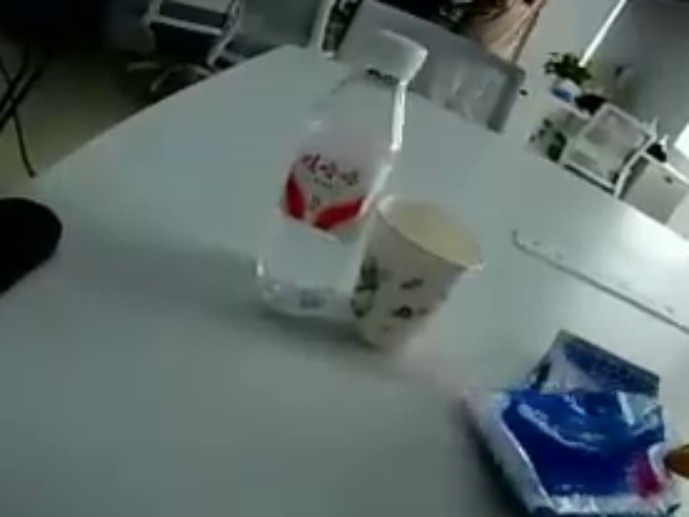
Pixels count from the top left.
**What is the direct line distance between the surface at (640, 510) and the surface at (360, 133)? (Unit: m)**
Straight line: 0.259 metres.

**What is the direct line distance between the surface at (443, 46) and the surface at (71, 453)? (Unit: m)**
Straight line: 1.163 metres.

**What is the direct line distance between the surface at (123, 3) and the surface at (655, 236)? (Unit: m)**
Straight line: 3.149 metres.

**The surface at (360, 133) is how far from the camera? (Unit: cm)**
Looks like 27.6 centimetres.

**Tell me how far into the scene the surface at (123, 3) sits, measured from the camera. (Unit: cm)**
About 278.3 centimetres.

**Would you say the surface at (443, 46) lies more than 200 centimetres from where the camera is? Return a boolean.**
False

